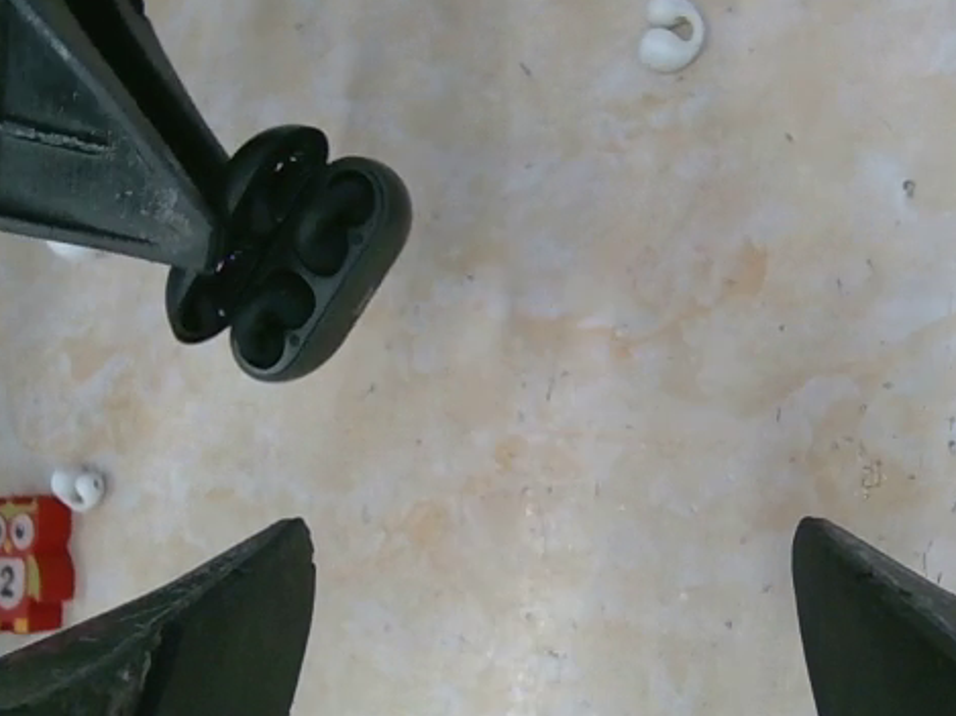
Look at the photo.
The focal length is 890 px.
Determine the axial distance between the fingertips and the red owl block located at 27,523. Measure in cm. 16.2cm.
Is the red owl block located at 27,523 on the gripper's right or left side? Left.
